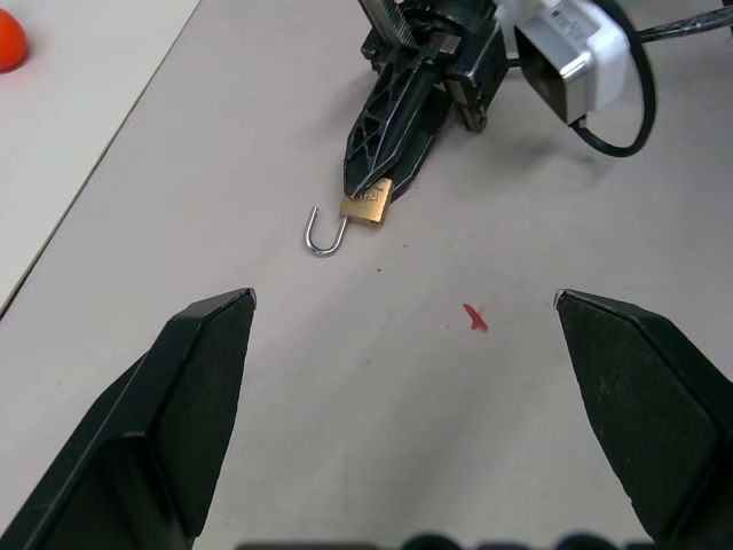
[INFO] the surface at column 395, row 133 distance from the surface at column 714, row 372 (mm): 176
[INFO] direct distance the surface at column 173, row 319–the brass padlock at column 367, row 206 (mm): 154
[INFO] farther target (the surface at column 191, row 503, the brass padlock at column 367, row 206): brass padlock at column 367, row 206
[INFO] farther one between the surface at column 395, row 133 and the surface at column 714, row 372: surface at column 395, row 133
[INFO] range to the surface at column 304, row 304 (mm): 202
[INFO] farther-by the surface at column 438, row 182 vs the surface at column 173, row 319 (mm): 159
